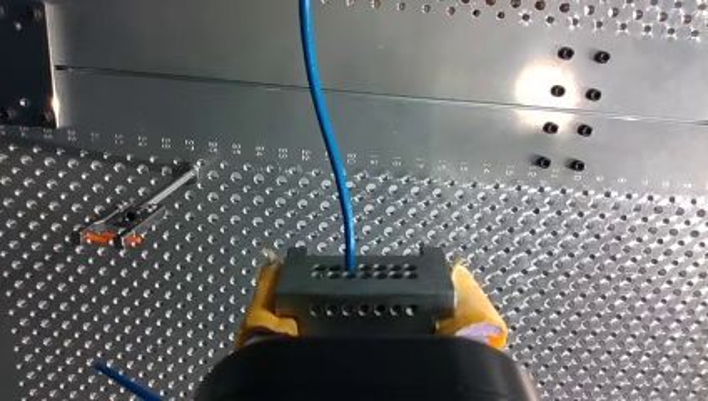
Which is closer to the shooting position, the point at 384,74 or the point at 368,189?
the point at 384,74

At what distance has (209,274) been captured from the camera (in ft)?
1.551

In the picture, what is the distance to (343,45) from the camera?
16.13 inches

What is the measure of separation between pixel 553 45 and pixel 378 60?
14.3 centimetres

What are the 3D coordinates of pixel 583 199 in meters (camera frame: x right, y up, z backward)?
(0.204, 0.013, -0.452)

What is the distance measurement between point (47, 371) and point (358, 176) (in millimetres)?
369

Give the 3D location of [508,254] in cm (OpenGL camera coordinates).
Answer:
(14.2, -3.7, -46.8)

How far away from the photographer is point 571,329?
49.3 centimetres

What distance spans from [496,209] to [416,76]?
0.458 ft

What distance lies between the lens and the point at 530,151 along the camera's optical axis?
1.435 ft

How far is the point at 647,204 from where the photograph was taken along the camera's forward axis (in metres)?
0.454

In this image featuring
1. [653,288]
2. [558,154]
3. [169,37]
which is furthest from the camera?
[653,288]

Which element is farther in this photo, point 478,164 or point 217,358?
point 217,358

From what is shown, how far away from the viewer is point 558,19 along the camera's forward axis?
0.404 metres

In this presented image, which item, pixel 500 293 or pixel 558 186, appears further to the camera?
pixel 500 293

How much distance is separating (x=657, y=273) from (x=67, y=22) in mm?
559

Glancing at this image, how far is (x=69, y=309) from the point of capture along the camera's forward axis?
0.482m

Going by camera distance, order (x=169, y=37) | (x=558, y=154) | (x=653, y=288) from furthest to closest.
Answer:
(x=653, y=288) > (x=558, y=154) > (x=169, y=37)

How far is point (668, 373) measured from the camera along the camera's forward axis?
51.0 cm

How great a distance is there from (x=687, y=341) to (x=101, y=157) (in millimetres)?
579

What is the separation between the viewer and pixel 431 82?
1.374 feet

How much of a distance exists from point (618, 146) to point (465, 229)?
14.8 centimetres

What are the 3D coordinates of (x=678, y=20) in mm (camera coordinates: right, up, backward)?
(260, 156, -405)
